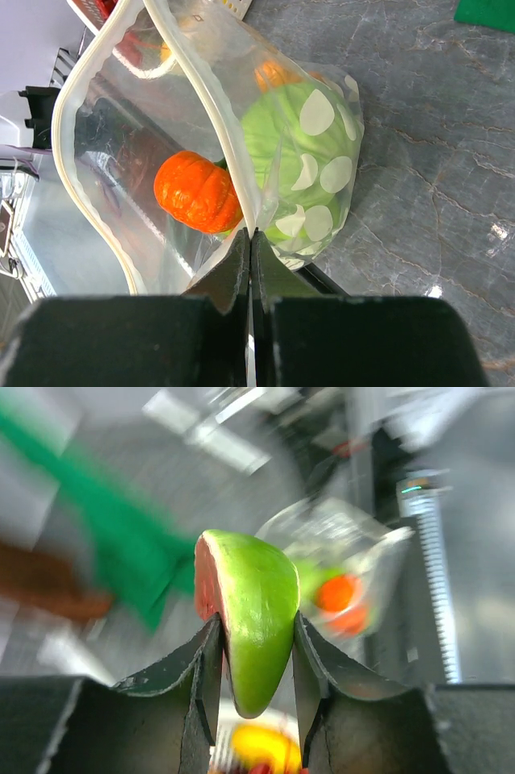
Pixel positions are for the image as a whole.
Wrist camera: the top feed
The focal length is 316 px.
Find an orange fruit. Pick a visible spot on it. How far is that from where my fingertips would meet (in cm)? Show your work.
Where the fingertips would meet: at (252, 238), depth ≈ 14.9 cm
Orange fruit: at (197, 191), depth ≈ 23.3 cm
Forward = object depth - fingertip depth = 23.3 - 14.9 = 8.4 cm
Right of the fingertips ≈ -4.1 cm
Down from the fingertips ≈ -2.3 cm
Straight-line distance = √(forward² + right² + down²) = √(8.4² + (-4.1)² + (-2.3)²) = 9.6 cm
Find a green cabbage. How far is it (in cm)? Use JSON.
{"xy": [294, 156], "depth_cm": 19.7}
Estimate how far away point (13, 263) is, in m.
0.858
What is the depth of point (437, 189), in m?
0.287
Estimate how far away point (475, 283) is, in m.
0.271
